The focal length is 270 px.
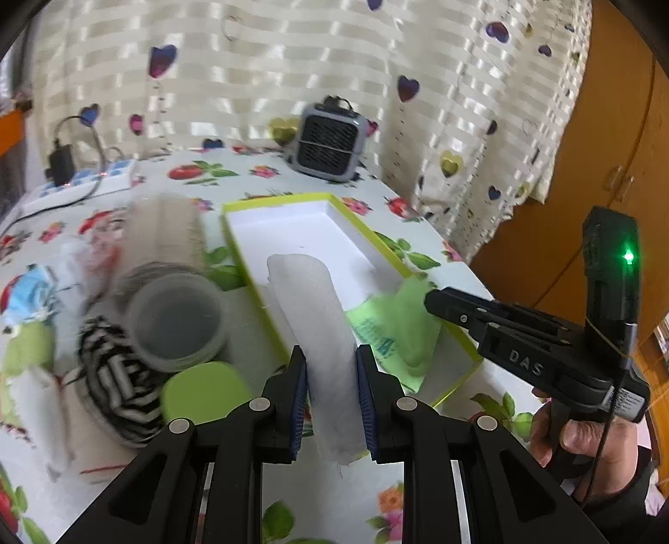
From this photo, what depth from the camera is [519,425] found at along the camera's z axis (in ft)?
0.645

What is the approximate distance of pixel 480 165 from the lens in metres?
0.753

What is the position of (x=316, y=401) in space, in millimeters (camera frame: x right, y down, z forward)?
(-8, 57, 107)

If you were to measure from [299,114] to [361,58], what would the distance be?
188 mm

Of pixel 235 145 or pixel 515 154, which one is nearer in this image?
pixel 235 145

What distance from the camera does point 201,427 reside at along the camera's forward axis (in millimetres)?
65

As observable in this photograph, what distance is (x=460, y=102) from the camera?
490 mm

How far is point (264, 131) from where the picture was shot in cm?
49.2

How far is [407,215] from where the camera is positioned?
0.438 m

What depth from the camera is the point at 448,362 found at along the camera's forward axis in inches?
9.10

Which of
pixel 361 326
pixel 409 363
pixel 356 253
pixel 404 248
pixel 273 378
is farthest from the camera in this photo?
pixel 404 248

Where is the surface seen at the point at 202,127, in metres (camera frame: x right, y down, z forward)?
(-0.259, -0.291, 0.426)

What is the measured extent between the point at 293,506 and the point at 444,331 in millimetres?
202

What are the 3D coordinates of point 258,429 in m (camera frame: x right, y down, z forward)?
(-0.022, 0.047, 0.067)

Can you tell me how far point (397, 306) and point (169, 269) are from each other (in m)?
0.199

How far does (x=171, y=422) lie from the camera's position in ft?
0.199

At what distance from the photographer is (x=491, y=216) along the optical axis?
0.785 metres

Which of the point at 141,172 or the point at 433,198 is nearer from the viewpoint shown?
the point at 141,172

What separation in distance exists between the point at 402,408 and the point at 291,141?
1.893 feet

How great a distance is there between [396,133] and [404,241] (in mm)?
339

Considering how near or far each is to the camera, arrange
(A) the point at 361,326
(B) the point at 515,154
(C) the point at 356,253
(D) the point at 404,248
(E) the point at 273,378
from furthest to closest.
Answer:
(B) the point at 515,154, (D) the point at 404,248, (C) the point at 356,253, (A) the point at 361,326, (E) the point at 273,378

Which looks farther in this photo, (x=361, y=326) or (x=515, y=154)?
(x=515, y=154)

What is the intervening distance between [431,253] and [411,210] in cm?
11.5
